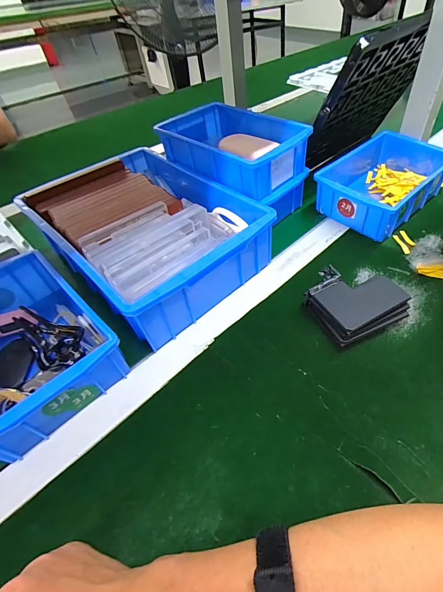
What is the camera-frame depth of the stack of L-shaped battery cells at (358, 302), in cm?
35.9
